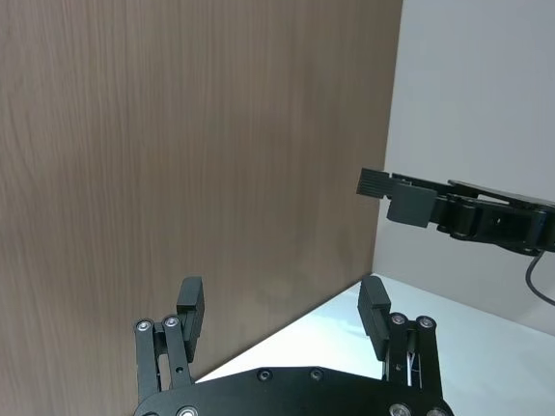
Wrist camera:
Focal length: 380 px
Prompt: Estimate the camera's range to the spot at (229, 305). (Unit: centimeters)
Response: About 54.6 centimeters.

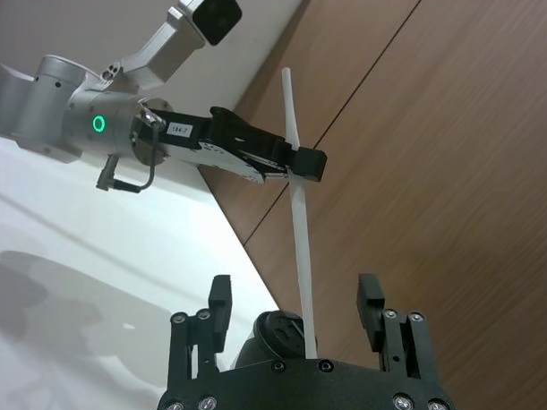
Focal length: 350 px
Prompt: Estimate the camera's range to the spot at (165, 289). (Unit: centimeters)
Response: About 51.7 centimeters.

